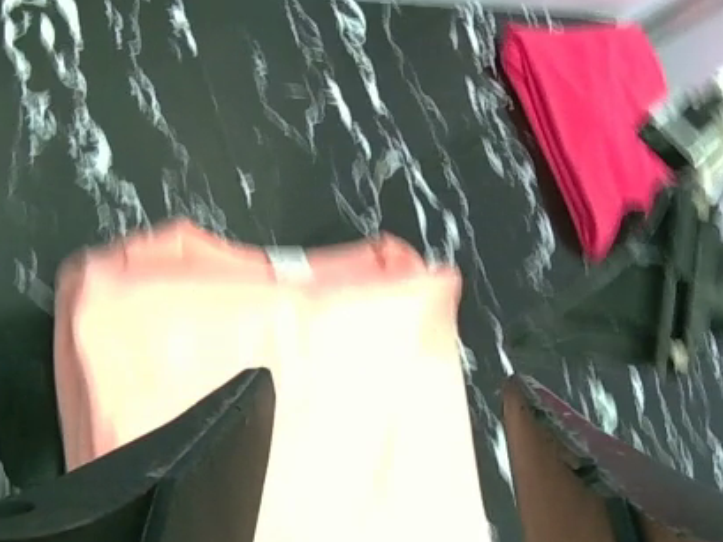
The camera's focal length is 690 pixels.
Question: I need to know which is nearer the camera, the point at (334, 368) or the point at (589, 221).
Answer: The point at (334, 368).

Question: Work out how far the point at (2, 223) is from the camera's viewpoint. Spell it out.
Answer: Thirty-three centimetres.

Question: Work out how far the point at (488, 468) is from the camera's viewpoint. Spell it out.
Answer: Forty-five centimetres.

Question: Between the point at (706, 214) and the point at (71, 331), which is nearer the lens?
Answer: The point at (71, 331).

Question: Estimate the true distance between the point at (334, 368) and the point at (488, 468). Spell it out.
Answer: Sixteen centimetres.

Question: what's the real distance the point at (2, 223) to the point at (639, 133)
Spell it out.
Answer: Thirty-four centimetres.

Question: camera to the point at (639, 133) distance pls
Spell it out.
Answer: Forty centimetres.

